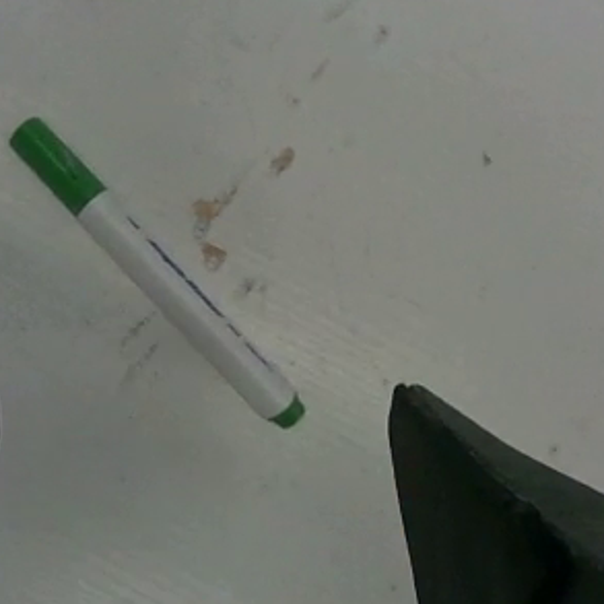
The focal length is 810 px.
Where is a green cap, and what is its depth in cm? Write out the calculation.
Location: (40, 147)
Endpoints: (20, 126), (90, 201)
Size in the image = √((90 - 20)² + (201 - 126)²) = 103 px
True size ≈ 3.1 cm
Depth = focal length · true size / size in the image = 810 · 3.1 / 103 = 24.4 cm
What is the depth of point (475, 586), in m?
0.101
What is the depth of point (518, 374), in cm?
27.3
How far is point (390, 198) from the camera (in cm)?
26.6
